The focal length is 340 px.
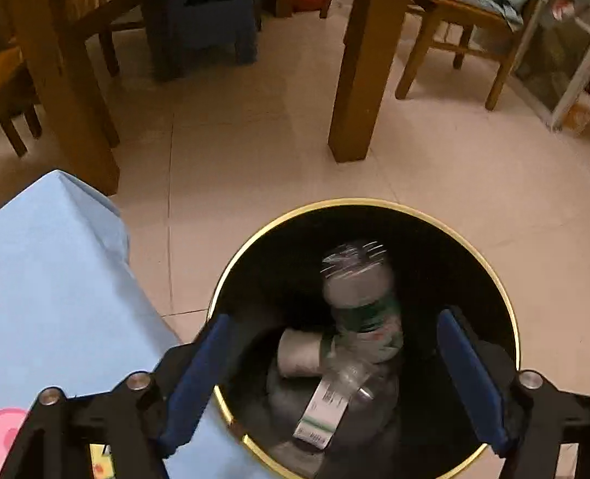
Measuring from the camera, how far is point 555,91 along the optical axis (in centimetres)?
111.7

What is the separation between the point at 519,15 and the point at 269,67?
101.3 cm

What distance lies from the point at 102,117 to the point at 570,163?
69.43 inches

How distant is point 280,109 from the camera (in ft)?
3.561

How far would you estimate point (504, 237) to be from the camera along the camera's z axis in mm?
827

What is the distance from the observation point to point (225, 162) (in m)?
0.937

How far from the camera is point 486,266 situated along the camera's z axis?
0.853 feet

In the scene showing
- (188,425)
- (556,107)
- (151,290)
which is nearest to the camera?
(188,425)

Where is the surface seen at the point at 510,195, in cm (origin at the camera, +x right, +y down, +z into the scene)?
(69.4, -13.9, 92.0)

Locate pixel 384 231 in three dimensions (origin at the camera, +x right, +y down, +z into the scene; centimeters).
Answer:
(8.4, -0.7, 30.7)

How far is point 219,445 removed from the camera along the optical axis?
160 mm

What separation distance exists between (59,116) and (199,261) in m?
0.489

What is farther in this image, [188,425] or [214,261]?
[214,261]

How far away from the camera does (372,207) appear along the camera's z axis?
0.293 m

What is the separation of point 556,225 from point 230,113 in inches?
45.91

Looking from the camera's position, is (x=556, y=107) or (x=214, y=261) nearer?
(x=214, y=261)

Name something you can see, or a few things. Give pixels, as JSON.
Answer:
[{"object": "clear plastic bottle", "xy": [358, 288]}]

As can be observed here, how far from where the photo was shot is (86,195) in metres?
0.274
